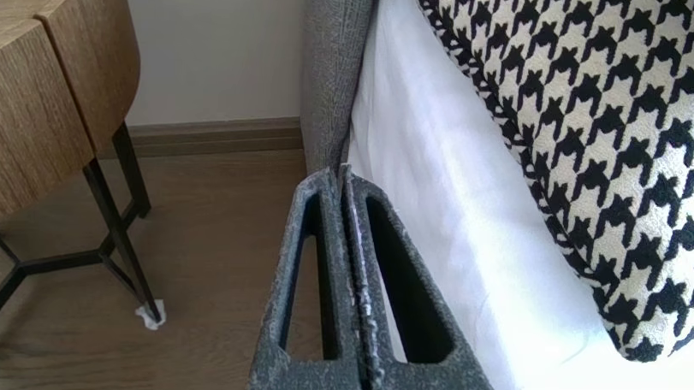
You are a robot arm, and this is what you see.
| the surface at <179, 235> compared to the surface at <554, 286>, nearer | surface at <554, 286> |
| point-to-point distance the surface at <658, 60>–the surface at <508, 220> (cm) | 10.2 |
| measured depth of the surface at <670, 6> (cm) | 28.2 |
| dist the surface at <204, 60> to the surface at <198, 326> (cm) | 47.8 |
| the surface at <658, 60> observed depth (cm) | 27.4 |
